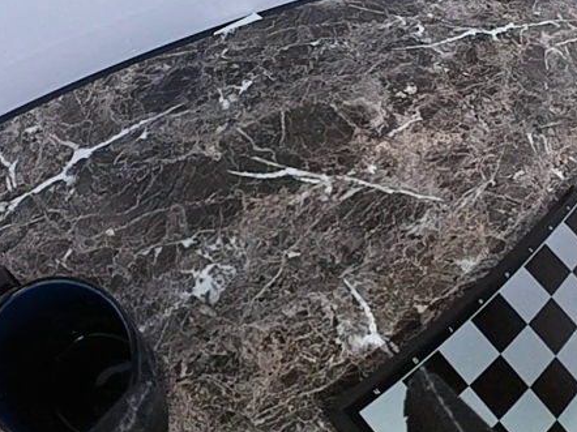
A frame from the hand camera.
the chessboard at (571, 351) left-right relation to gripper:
right
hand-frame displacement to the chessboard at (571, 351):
right by 0.200 m, down by 0.132 m and forward by 0.111 m
